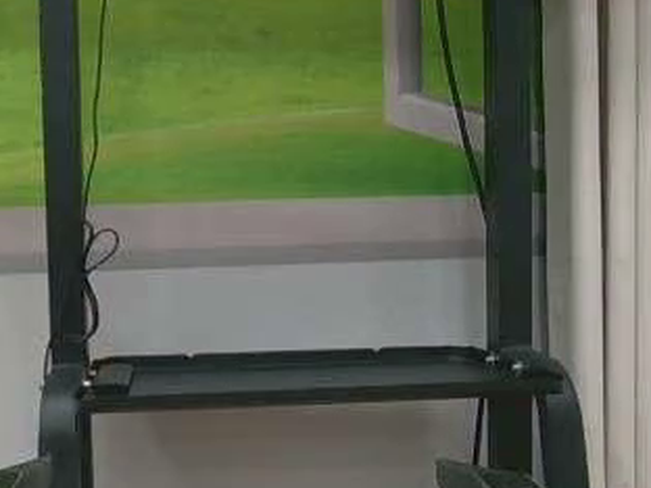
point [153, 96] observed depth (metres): 1.042
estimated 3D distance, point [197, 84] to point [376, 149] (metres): 0.252
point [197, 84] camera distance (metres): 1.056
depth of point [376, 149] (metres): 1.115
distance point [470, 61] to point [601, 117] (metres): 0.191
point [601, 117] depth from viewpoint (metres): 1.045
